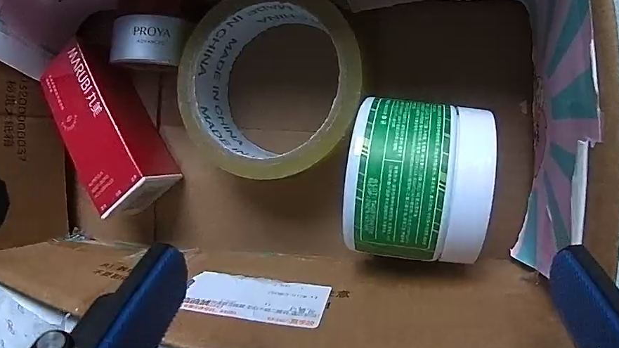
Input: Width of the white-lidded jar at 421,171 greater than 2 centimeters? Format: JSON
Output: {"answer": true}
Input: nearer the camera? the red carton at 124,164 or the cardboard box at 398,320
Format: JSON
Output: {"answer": "cardboard box"}
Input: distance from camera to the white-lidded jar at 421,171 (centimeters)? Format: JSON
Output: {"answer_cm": 15.5}
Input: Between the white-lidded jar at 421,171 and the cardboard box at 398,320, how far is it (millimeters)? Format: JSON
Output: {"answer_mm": 59}
